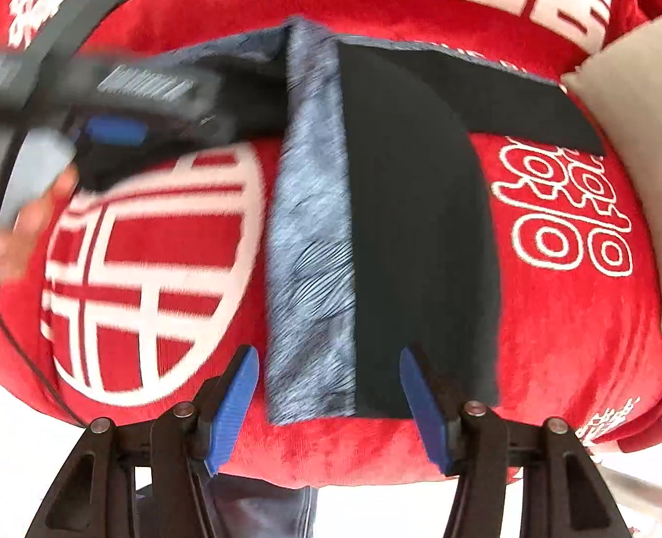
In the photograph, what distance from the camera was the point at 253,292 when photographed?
182 mm

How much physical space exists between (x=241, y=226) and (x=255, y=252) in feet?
0.074

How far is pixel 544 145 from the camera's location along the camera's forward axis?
0.734ft

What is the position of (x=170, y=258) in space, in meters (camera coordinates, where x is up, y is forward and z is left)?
(0.008, 0.192, 0.114)

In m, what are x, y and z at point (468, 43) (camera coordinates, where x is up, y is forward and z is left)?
(0.302, 0.285, -0.185)

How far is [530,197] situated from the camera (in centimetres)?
20.5

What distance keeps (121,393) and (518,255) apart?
0.307 meters

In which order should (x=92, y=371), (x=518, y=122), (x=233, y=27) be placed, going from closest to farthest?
(x=92, y=371)
(x=518, y=122)
(x=233, y=27)

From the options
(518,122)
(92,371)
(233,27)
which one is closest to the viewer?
(92,371)

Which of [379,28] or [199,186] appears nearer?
[199,186]

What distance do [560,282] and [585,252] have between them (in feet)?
0.165

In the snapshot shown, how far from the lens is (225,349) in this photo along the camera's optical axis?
172mm

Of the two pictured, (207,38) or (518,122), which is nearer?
(518,122)

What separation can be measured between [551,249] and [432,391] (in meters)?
0.181

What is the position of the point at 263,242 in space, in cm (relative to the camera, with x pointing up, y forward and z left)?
(1.8, 19.2, 4.4)

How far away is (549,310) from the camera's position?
0.584 ft

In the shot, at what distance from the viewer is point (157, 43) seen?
27.4 cm

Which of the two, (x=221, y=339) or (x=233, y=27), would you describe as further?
(x=233, y=27)

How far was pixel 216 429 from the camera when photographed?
0.073 meters

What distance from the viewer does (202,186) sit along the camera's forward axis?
207 mm

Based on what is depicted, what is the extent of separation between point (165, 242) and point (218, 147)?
8.7cm

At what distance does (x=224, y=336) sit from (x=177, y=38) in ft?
1.299

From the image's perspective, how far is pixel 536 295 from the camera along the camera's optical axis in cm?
18.1
